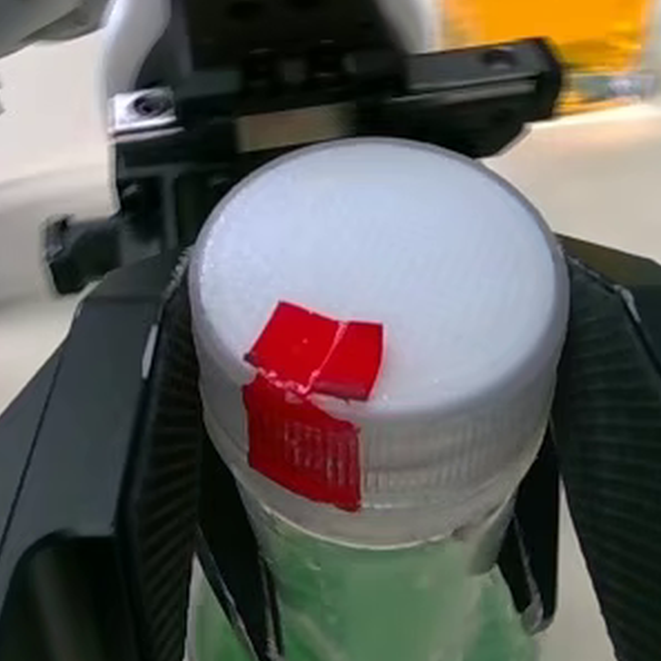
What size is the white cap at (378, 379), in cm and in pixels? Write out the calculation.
True size ≈ 4.0 cm
Edges: (378, 141), (378, 544)
Size in pixels = 544 - 141 = 403 px
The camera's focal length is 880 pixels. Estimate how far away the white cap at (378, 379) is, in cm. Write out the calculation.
Distance from the camera = focal length · true size / size in pixels = 880 · 4.0 / 403 = 8.7 cm
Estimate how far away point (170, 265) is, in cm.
8.4
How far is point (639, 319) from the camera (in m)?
0.069
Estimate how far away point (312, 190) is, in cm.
8.9
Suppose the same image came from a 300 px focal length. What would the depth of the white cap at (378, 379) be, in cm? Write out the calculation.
Distance from the camera = focal length · true size / size in pixels = 300 · 4.0 / 403 = 3.0 cm
